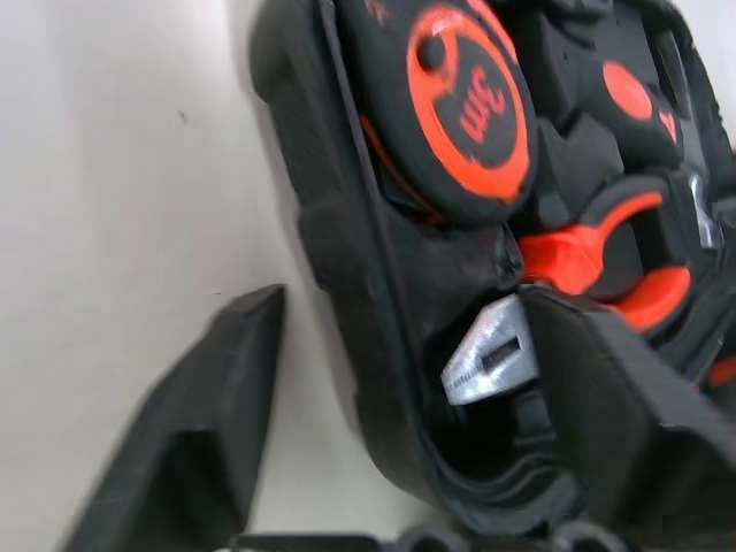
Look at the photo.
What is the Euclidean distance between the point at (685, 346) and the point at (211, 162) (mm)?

166

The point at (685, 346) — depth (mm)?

158

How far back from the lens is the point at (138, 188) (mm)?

87

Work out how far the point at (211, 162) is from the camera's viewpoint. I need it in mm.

95

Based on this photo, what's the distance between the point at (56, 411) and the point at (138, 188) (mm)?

42

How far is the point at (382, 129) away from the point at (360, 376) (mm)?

52

